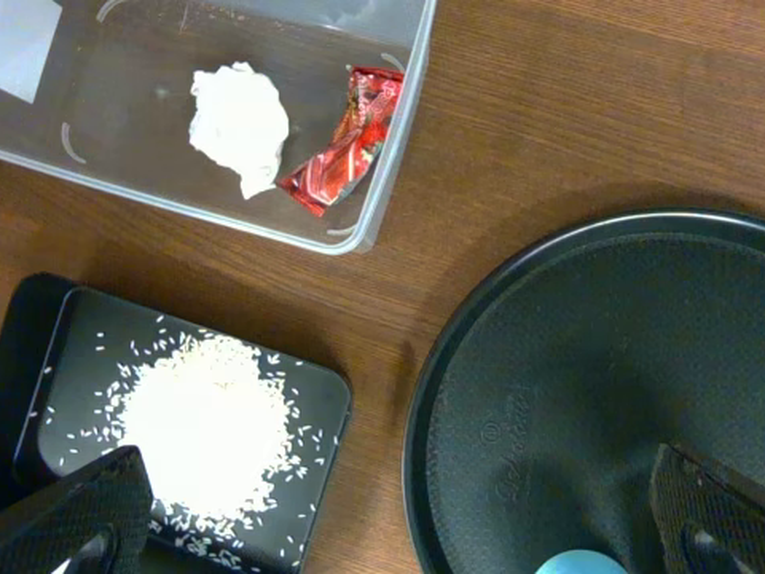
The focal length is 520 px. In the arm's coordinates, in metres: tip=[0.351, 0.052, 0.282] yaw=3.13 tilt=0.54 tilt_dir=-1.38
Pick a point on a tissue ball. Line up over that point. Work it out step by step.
Tissue ball: at (239, 123)
Spot straight below the gripper: (449, 365)
Offset right in the image ≈ -0.157 m
Offset up in the image ≈ 0.178 m
Image right, in the arm's axes = (cos(yaw), sin(yaw)) = (cos(3.13), sin(3.13)) = (-1.000, 0.012)
Image up, in the arm's axes = (-sin(yaw), cos(yaw)) = (-0.012, -1.000)
Move = offset right × image right + offset up × image up = -0.157 × (-1.000, 0.012) + 0.178 × (-0.012, -1.000) = (0.155, -0.180) m
New position = tip + move = (0.351, 0.052) + (0.155, -0.180) = (0.506, -0.128) m
Length of the move = √(0.155² + (-0.180)²) = 0.238 m
Lined up before moving (within 0.02 m)? 0.238 ≥ 0.02, so no
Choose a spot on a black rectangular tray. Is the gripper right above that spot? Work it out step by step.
Black rectangular tray: at (23, 334)
Spot straight below the gripper: (449, 365)
Offset right in the image ≈ -0.330 m
Offset up in the image ≈ 0.018 m
Image right, in the arm's axes = (cos(yaw), sin(yaw)) = (cos(3.13), sin(3.13)) = (-1.000, 0.012)
Image up, in the arm's axes = (-sin(yaw), cos(yaw)) = (-0.012, -1.000)
Move = offset right × image right + offset up × image up = -0.330 × (-1.000, 0.012) + 0.018 × (-0.012, -1.000) = (0.330, -0.022) m
New position = tip + move = (0.351, 0.052) + (0.330, -0.022) = (0.681, 0.030) m
Length of the move = √(0.330² + (-0.022)²) = 0.331 m
Lined up (within 0.02 m)? 0.331 ≥ 0.02, so no
